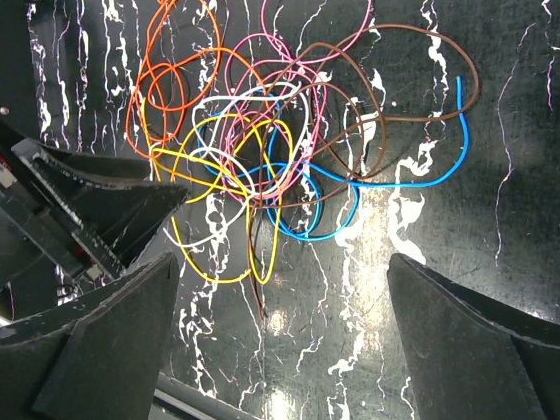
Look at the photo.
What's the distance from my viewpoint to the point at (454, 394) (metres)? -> 0.090 m
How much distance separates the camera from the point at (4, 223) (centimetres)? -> 22.2 cm
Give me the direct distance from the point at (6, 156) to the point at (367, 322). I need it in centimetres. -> 24.8 cm
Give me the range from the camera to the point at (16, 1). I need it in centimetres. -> 45.1 cm
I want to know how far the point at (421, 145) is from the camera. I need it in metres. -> 0.239 m
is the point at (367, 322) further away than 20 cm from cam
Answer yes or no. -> Yes
